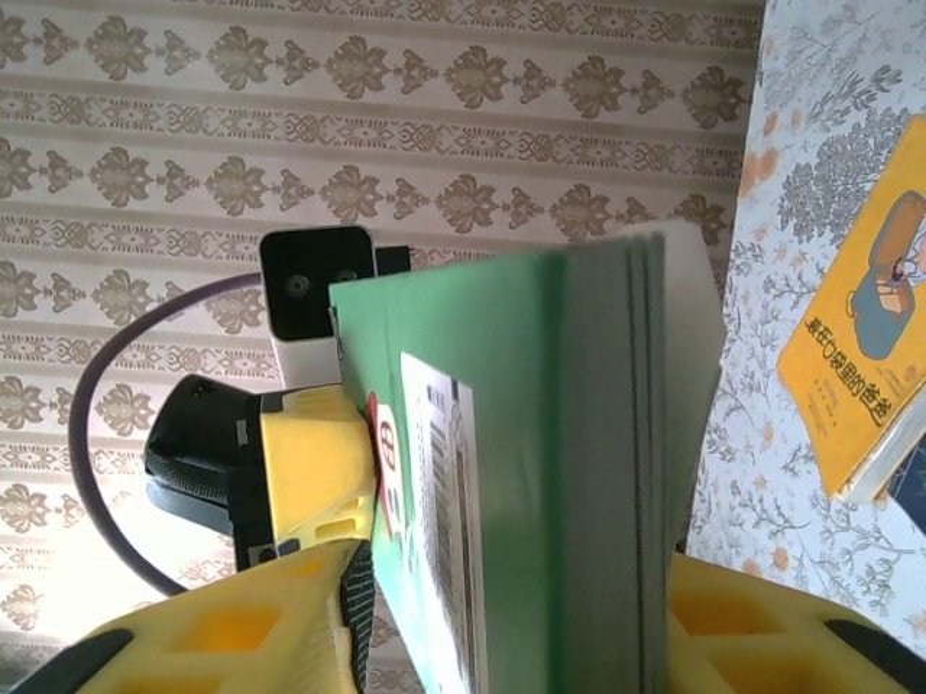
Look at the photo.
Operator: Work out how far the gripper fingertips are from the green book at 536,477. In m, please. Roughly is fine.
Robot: 0.05 meters, roughly.
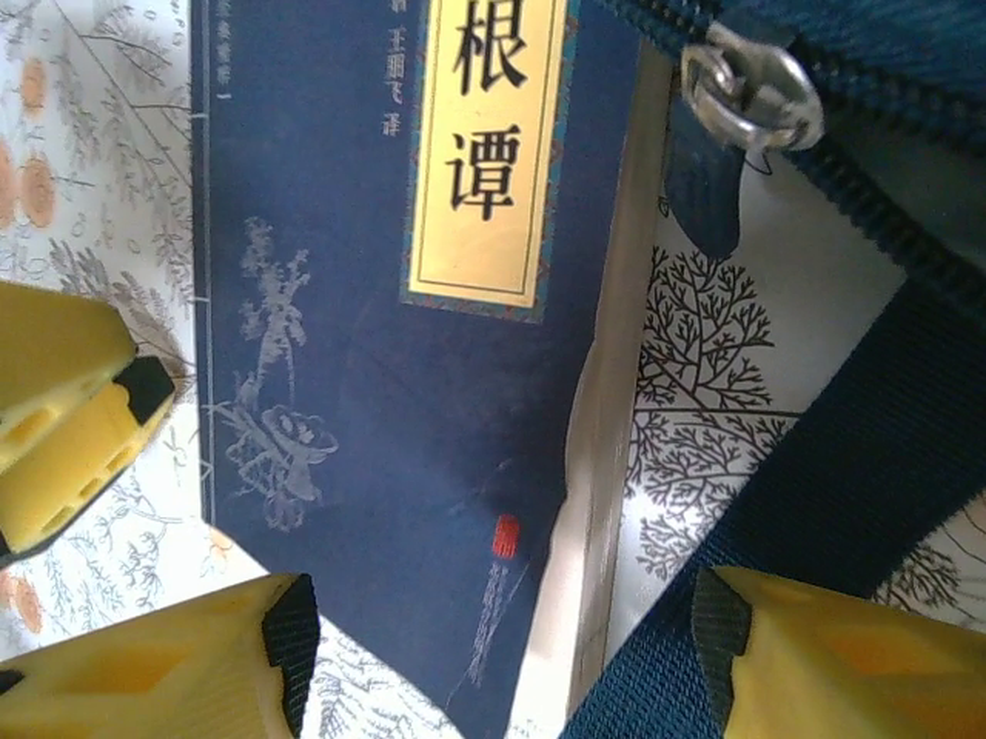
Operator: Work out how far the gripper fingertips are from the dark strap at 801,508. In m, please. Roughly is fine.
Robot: 0.05 meters, roughly.
